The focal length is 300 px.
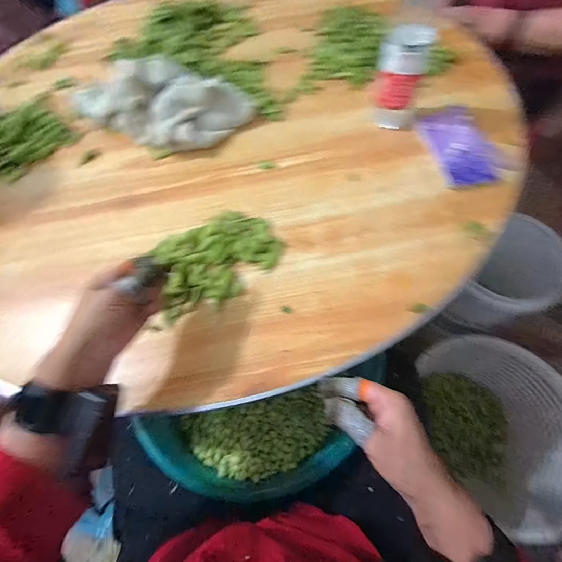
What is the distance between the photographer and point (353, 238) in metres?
0.430

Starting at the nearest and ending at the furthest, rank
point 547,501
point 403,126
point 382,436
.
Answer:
point 382,436 → point 403,126 → point 547,501

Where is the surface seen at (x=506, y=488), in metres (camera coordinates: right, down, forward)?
(0.622, 0.573, 0.821)

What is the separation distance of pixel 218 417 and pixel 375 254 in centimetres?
36.3

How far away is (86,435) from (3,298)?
356 millimetres

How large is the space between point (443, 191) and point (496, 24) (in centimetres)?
60.1

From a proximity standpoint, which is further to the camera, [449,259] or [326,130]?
[326,130]

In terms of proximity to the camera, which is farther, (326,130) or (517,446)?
(517,446)

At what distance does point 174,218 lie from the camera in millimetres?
466

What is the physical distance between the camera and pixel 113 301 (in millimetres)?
282

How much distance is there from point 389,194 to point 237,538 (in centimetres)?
46.8

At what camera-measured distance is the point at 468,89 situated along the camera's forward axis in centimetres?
53.7

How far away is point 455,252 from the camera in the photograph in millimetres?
395

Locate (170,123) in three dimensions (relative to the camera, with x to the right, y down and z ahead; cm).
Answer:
(-18.8, -26.9, 50.6)

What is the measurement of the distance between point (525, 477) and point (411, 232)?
2.777ft

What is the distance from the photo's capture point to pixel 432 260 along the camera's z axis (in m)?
0.397

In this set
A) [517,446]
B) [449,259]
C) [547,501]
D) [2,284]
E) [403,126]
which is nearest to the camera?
[449,259]

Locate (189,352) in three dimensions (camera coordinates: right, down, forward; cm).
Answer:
(-11.5, 8.9, 37.2)

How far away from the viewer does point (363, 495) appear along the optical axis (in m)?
0.413

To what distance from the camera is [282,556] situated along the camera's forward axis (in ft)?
0.854

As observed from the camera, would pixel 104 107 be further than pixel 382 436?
Yes

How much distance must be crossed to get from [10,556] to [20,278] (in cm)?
35.4

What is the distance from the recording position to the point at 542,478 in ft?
2.530
